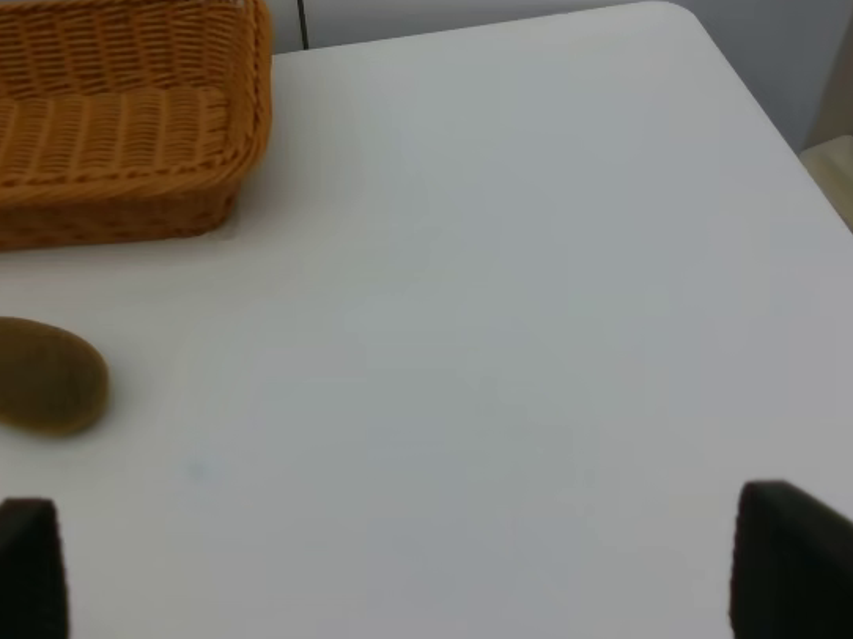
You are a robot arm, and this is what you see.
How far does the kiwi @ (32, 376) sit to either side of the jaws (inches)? It's 6 inches to the left.
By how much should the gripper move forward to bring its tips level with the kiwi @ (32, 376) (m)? It's 0.29 meters.
